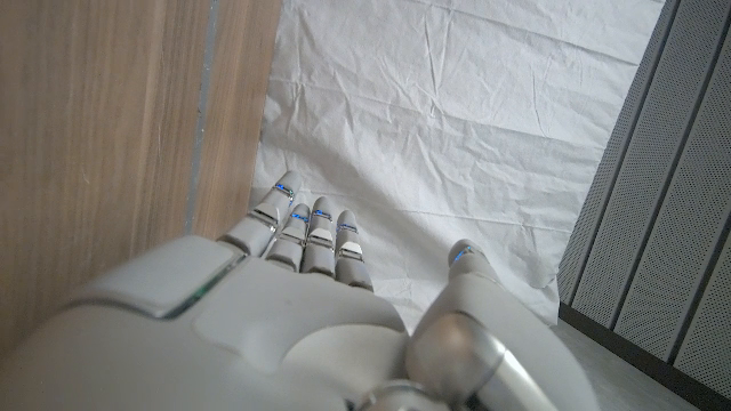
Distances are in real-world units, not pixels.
The estimated distance from pixel (628,150) to pixel (147,153) is 177.5 cm.
Pixel (615,316) has a depth from the camera of 113.8 cm.
In this photo, of pixel (587,22) and pixel (88,106), the more distant one is pixel (587,22).
Of pixel (147,153) and pixel (656,303), nearest the camera position is pixel (147,153).
Measured from the camera, pixel (628,150) is 120.5 cm away.
The camera is separated from pixel (104,110) by 16.2 cm.
Pixel (615,316) and pixel (88,106) are 170.9 cm apart.
A straight line from pixel (656,303) to pixel (104,110) would be 165.1 cm long.
